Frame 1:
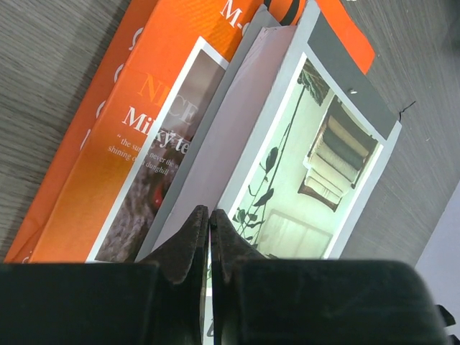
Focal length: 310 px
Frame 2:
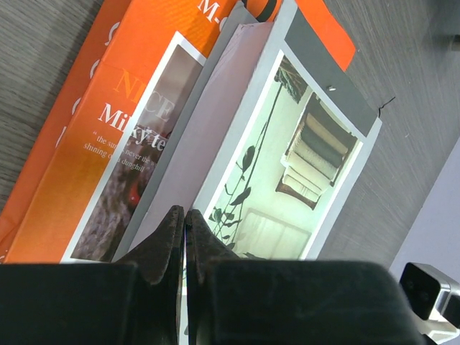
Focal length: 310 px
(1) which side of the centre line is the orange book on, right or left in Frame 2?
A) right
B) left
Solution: B)
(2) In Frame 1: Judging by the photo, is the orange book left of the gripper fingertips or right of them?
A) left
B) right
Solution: A)
